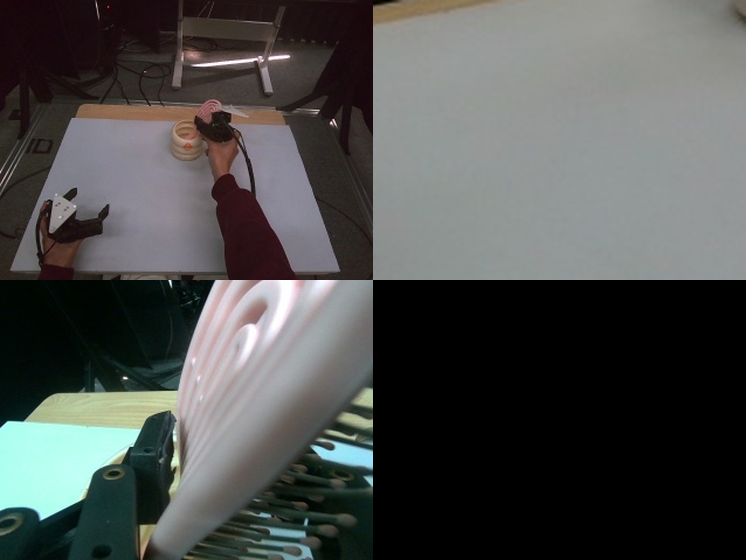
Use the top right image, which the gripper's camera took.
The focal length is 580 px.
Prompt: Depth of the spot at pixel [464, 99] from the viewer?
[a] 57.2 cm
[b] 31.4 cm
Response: [b]

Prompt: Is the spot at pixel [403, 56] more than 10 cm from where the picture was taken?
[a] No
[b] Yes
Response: [b]

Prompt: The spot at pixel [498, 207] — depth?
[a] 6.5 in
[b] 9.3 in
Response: [b]

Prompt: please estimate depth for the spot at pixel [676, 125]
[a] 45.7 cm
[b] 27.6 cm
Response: [b]

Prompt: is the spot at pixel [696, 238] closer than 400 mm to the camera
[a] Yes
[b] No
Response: [a]

